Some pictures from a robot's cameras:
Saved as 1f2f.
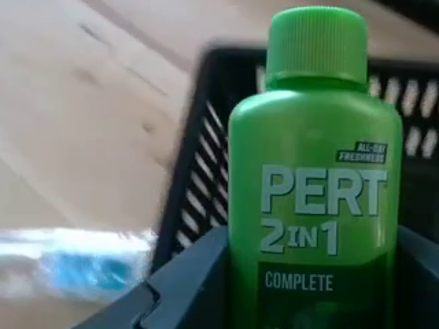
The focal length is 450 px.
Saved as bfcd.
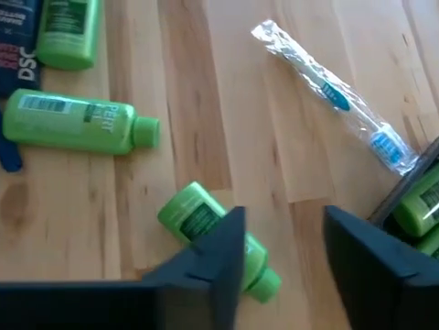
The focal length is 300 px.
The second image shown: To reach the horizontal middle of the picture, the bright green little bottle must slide right.
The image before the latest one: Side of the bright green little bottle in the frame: right.
